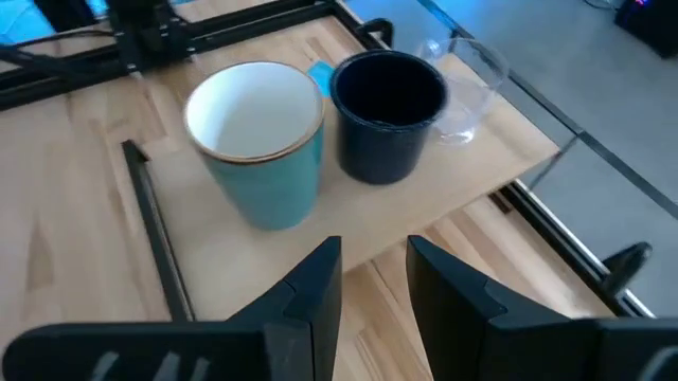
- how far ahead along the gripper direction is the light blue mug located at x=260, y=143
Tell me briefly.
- Still 12.4cm.
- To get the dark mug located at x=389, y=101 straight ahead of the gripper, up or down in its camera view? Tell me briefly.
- The gripper should go up.
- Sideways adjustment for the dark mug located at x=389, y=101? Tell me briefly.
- Approximately 3.2cm to the right.
